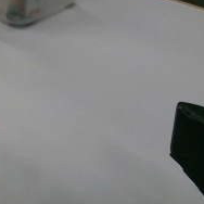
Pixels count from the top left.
The camera is separated from point (42, 141) by 16.3 centimeters.
The camera is separated from point (106, 138) by 17.7 centimeters.
The camera is separated from point (51, 30) by 27.9 centimeters.
The camera is separated from point (13, 121) by 17.0 centimeters.
The camera is separated from point (199, 39) by 33.0 centimeters.
The camera is separated from point (159, 175) by 16.4 centimeters.
The camera sees point (92, 177) at a depth of 15.1 centimeters.
